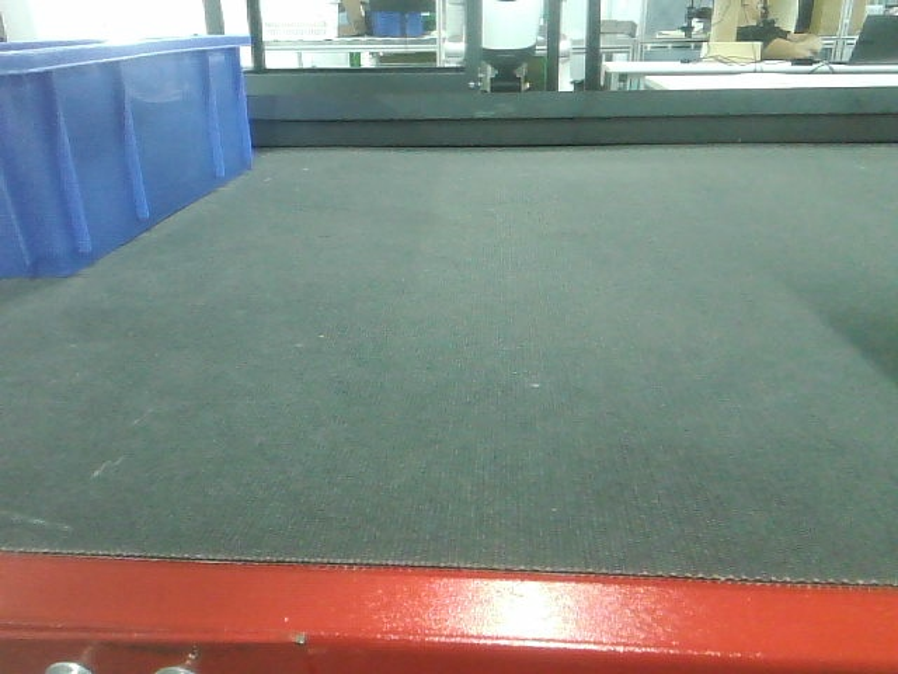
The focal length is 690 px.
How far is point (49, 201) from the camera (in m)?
0.535
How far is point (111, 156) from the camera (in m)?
0.617
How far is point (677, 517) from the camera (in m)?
0.283
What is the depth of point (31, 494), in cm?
30.7
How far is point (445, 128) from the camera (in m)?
1.070
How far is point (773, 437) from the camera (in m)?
0.336
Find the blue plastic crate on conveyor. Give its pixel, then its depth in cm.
(103, 141), 60.1 cm
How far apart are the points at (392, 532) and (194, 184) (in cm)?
61.7
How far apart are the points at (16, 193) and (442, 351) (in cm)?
36.0
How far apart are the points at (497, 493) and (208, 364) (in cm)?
21.5
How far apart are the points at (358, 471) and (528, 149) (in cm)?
83.9
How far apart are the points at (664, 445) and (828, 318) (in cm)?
21.5
